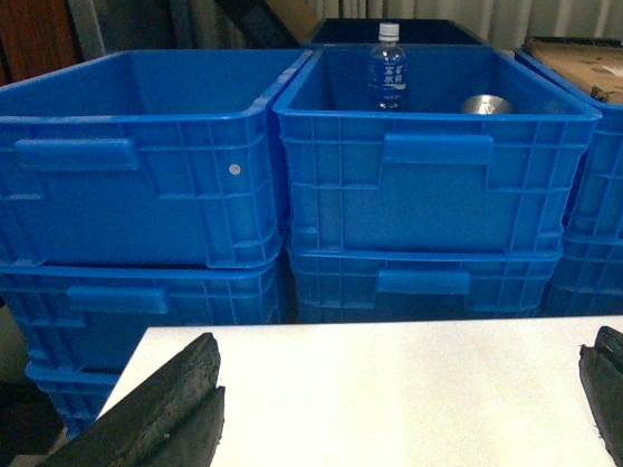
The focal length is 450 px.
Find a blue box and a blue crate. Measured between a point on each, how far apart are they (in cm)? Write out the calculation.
Blue box: pixel (83, 317), depth ≈ 49.8 cm
Blue crate: pixel (428, 178), depth ≈ 45.1 cm
Offset in the image plane ≈ 40.5 cm
Depth offset = 49.8 - 45.1 = 4.7 cm
Total distance = sqrt(offset in the image plane^2 + depth offset^2) = sqrt(40.5^2 + 4.7^2) = 40.8 cm
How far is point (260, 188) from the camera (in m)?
0.44
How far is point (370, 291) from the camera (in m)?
0.52
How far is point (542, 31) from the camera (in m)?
1.88
